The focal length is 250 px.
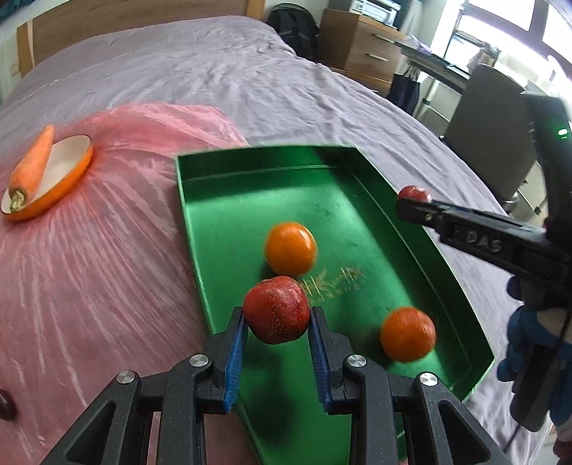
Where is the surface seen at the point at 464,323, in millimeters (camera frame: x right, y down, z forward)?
(177, 85, 183)

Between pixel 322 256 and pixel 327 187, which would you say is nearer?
pixel 322 256

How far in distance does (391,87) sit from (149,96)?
4.841 feet

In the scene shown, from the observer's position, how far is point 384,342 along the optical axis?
0.508 ft

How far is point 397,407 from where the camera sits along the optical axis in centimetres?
6.0

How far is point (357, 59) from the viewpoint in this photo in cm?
124.9

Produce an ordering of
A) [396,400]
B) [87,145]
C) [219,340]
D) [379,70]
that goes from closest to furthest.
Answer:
[396,400]
[219,340]
[87,145]
[379,70]

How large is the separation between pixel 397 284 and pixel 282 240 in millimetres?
123

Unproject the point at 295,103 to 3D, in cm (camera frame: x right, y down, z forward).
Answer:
(2.0, -25.4, 43.4)

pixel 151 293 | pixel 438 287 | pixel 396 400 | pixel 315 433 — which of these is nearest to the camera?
pixel 396 400

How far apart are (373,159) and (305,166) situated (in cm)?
12.1

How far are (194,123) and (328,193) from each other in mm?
185

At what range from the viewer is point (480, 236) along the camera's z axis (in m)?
0.093

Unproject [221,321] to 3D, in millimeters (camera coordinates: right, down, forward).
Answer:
(-45, 62, 159)

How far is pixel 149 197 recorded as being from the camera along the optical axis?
206 millimetres

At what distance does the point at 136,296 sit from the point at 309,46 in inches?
64.52

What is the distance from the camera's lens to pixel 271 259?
175 mm

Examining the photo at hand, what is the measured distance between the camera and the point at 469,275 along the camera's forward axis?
23.2 cm

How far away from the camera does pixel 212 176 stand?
248 millimetres

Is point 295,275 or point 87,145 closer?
point 295,275

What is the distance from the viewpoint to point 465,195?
0.335 m

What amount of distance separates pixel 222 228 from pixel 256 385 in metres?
0.133

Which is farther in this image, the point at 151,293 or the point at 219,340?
the point at 151,293
